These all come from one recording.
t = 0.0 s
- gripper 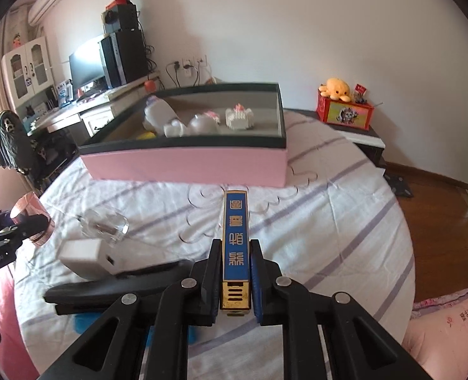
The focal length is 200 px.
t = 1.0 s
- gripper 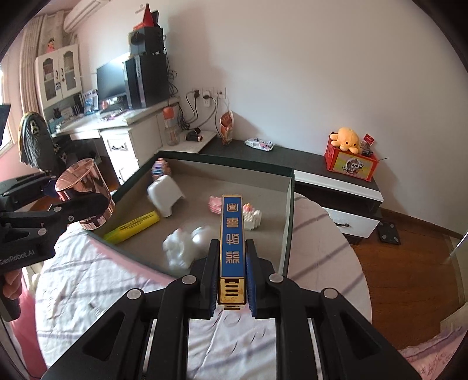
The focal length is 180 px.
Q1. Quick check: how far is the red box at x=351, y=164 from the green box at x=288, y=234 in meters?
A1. 0.983 metres

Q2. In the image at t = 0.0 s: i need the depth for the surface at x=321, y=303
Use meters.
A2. 0.066 metres

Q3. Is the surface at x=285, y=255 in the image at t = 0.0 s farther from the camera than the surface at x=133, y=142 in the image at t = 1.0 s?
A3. no

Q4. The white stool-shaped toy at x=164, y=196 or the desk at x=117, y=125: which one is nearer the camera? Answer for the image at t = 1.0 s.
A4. the white stool-shaped toy

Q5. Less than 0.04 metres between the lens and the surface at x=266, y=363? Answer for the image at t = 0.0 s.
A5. no

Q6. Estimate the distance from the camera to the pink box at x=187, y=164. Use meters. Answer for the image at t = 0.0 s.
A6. 0.204 metres

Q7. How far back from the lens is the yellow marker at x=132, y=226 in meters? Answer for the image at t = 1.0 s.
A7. 0.257 metres

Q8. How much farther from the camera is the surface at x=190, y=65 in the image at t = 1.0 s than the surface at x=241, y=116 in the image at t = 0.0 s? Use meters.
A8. 0.708 metres

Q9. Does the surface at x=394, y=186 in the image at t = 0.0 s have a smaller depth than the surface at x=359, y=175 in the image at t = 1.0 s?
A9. no

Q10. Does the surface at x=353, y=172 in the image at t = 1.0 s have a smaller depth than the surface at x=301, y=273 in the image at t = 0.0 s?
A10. no

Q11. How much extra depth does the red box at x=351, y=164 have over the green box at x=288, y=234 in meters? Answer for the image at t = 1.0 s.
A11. 0.686 metres

